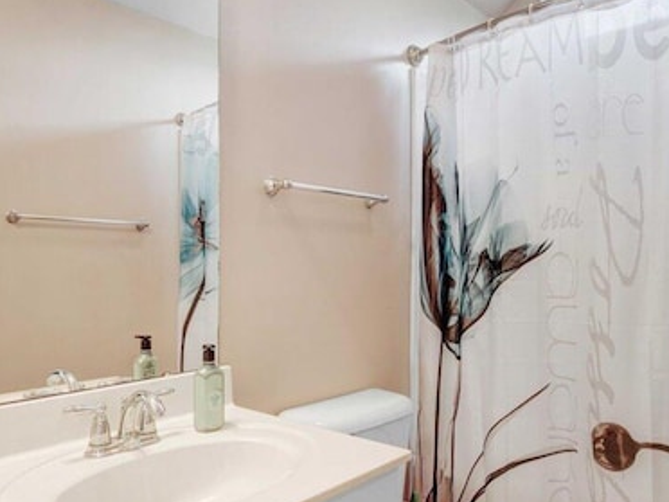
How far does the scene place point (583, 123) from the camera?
1.62m

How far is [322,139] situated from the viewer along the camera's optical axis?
5.49 ft

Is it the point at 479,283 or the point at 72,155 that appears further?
the point at 479,283

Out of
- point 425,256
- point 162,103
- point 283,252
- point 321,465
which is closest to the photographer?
point 321,465

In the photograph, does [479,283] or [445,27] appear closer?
[479,283]

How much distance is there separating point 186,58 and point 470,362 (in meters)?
1.25

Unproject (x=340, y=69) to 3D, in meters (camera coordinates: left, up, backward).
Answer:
(-0.02, 0.57, -1.74)

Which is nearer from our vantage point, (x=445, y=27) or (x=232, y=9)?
(x=232, y=9)

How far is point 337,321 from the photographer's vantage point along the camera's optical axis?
1709 millimetres

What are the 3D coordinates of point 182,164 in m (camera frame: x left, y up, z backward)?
(0.36, 0.20, -1.28)

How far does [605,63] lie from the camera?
160cm

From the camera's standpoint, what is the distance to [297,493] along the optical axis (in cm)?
82

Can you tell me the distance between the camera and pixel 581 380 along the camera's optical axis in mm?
1577

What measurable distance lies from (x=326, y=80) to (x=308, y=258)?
553mm

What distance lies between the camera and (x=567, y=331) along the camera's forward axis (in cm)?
160

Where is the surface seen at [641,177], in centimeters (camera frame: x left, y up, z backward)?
(-83, 20, -151)

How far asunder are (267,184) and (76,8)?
589mm

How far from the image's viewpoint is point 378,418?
1.59 m

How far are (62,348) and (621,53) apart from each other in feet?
5.36

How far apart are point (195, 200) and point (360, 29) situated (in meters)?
0.91

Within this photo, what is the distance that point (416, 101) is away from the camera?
6.65 feet

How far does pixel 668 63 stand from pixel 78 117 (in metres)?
1.49

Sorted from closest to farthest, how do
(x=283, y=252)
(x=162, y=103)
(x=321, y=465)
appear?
(x=321, y=465) < (x=162, y=103) < (x=283, y=252)
